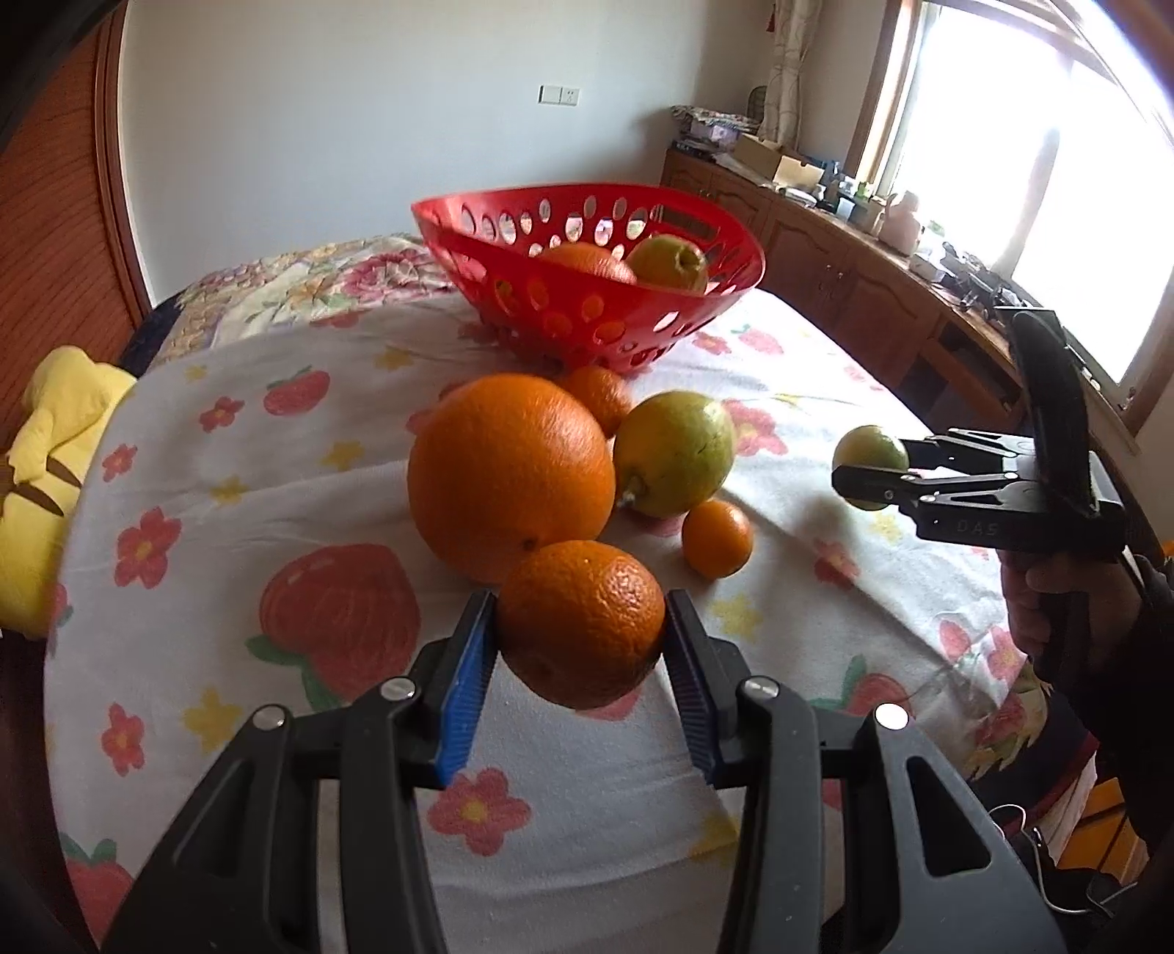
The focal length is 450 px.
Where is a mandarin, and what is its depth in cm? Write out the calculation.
Position in the image: (718, 538)
Opposite edges: (695, 506), (736, 571)
Size in the image = √((736 - 695)² + (571 - 506)²) = 77 px
True size ≈ 3.5 cm
Distance from the camera = focal length · true size / size in the image = 450 · 3.5 / 77 = 20.5 cm
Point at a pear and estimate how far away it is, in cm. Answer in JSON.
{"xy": [674, 452], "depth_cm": 19.0}
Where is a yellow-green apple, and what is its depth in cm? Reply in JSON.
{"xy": [668, 265], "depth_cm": 27.1}
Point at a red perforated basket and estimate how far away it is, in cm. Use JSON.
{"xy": [624, 331], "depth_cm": 23.0}
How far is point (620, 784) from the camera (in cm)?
14.0
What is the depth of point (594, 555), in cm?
10.9
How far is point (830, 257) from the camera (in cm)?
117.1
